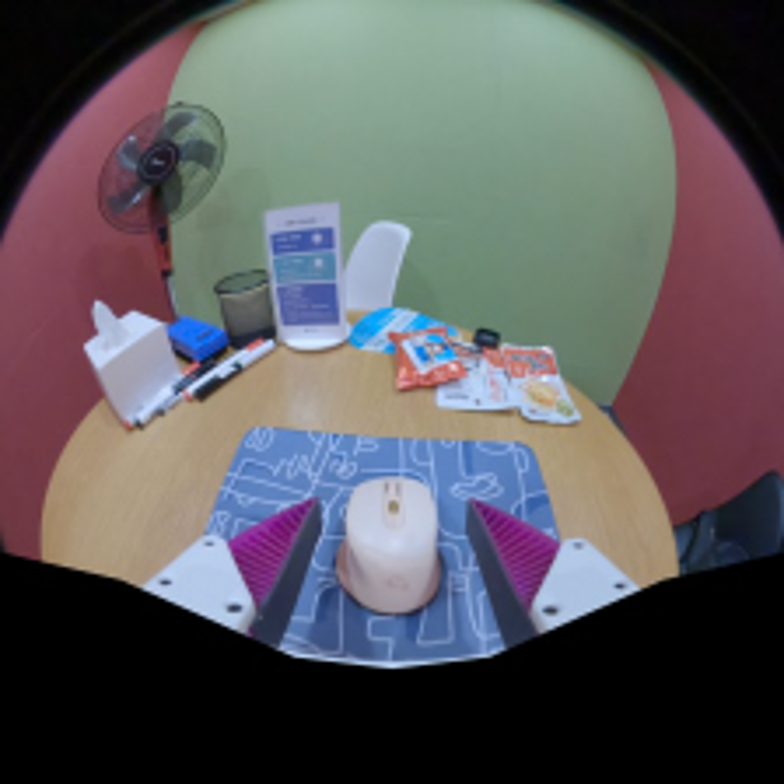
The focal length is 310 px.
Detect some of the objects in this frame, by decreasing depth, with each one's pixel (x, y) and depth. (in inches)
1. white chair: [372, 267], 32.5 in
2. small black object: [484, 337], 17.6 in
3. orange snack packet: [421, 358], 14.8 in
4. blue whiteboard eraser: [190, 337], 14.7 in
5. white sign stand: [302, 243], 13.7 in
6. blue mouse pad: [271, 470], 10.3 in
7. beige computer mouse: [386, 558], 6.5 in

